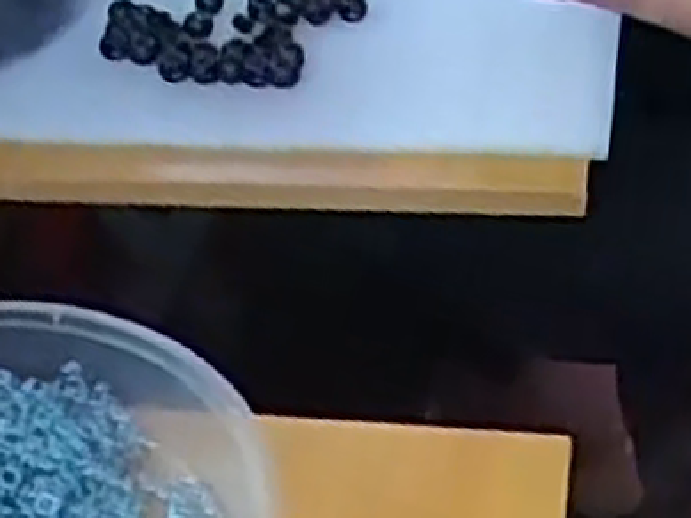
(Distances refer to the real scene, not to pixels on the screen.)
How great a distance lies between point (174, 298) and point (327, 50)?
212 millimetres

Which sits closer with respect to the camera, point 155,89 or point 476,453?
point 476,453

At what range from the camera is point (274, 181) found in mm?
681

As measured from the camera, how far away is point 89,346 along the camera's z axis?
18.54 inches

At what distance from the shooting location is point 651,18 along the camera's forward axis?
0.648m

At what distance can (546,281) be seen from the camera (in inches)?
28.14

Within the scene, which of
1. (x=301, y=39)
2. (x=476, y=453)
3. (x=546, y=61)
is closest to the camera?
(x=476, y=453)

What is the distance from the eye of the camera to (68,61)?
2.513 ft

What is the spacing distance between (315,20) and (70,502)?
425 mm

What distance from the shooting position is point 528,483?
460 mm

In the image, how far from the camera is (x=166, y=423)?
0.459 metres

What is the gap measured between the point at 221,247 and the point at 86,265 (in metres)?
0.096

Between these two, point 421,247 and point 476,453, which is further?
point 421,247

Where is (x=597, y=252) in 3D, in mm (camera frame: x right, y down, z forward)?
(129, -3, 702)

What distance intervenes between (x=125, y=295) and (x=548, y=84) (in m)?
0.339

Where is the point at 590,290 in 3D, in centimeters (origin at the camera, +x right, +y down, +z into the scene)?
(12.8, 1.6, 71.8)

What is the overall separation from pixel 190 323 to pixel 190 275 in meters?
0.059

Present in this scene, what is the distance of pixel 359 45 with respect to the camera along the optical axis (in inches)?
30.38

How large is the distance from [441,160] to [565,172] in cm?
6.2

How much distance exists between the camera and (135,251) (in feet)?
2.808

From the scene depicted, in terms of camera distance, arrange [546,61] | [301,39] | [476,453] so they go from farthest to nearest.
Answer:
1. [301,39]
2. [546,61]
3. [476,453]

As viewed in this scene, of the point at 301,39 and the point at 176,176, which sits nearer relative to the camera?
the point at 176,176

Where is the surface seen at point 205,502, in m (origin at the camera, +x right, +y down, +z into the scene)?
(-0.045, 0.077, 0.435)
